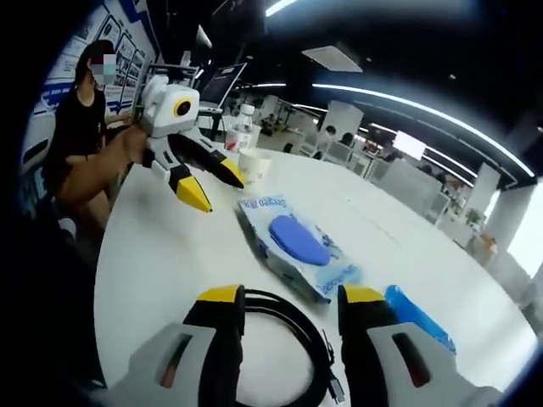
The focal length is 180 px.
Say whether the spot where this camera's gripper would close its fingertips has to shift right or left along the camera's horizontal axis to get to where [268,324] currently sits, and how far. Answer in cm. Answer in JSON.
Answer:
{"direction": "left", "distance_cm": 3.1}

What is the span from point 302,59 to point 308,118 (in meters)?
1.842

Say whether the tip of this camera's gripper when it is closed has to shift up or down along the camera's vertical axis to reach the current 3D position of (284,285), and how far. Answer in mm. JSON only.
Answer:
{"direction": "down", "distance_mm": 37}

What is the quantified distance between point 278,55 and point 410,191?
444.1 centimetres

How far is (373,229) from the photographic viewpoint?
0.424 m

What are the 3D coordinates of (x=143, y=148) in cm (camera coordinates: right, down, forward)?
(-20.9, -8.4, 18.8)

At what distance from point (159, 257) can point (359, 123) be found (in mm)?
5435

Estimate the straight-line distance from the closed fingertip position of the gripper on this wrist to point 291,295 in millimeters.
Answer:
76

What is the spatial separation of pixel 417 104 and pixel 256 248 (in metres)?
4.409

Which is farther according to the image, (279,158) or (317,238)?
(279,158)

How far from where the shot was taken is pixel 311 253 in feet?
0.787

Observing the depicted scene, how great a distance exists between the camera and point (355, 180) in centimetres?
91.3

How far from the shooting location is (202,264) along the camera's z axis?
18.2 cm

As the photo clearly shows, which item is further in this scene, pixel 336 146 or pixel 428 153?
pixel 428 153

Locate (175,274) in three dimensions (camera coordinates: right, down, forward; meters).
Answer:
(-0.121, 0.072, 0.156)

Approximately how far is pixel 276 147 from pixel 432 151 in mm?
4546

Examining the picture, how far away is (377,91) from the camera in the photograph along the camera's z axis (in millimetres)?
3285

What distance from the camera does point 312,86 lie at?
4425 millimetres

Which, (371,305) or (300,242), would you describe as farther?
(300,242)

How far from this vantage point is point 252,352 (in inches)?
4.56

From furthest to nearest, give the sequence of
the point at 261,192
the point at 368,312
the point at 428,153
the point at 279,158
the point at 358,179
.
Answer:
1. the point at 428,153
2. the point at 358,179
3. the point at 279,158
4. the point at 261,192
5. the point at 368,312

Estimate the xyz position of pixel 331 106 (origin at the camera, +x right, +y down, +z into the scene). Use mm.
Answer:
(1250, -2945, 4584)

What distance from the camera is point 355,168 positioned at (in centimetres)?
367.8

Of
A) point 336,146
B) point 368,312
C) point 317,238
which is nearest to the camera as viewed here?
point 368,312

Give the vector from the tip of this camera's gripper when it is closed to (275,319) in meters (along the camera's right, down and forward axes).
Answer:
(-0.024, 0.057, 0.027)

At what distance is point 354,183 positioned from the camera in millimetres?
826

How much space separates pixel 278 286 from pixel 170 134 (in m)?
0.250
